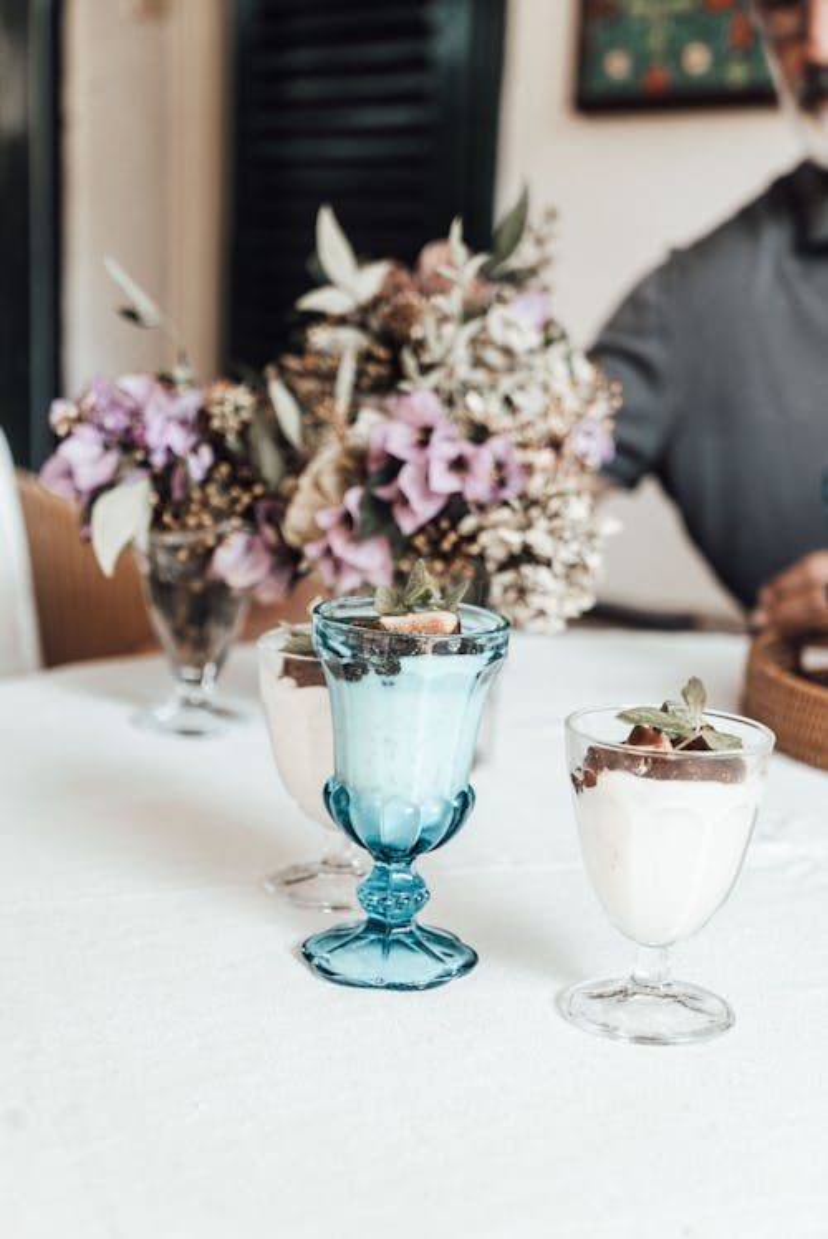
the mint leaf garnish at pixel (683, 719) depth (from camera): 938 mm
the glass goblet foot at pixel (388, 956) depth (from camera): 977 mm
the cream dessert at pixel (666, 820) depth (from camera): 912 mm
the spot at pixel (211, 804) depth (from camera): 1211 mm
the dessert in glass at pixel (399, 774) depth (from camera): 952 mm
